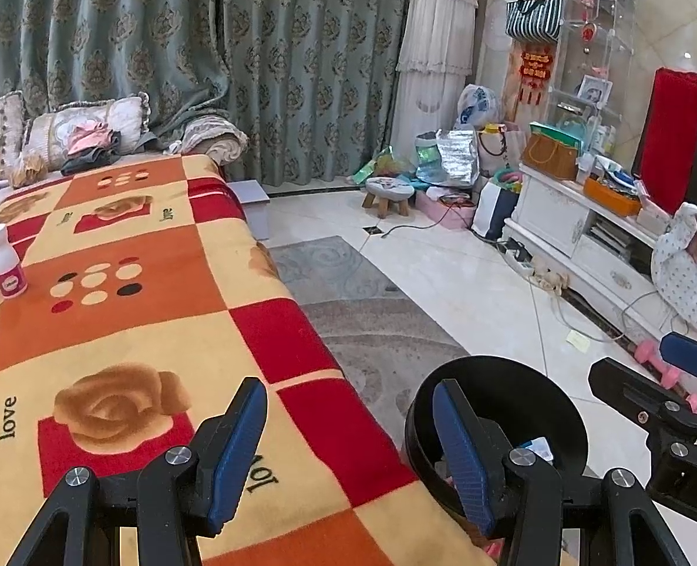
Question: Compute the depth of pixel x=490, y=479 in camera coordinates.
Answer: 0.070 m

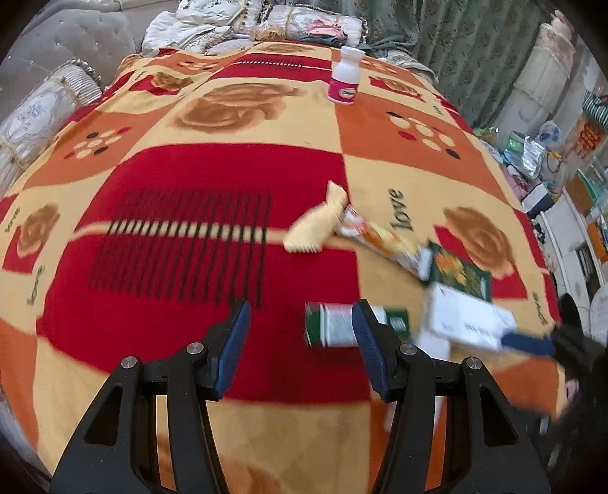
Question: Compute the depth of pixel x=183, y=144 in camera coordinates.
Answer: 0.236 m

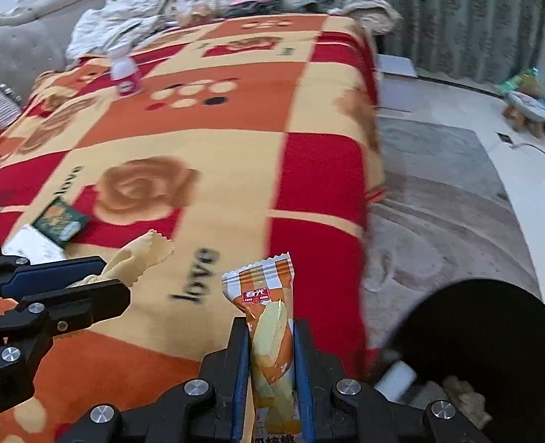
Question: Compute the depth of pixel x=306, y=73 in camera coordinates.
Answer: 0.464 m

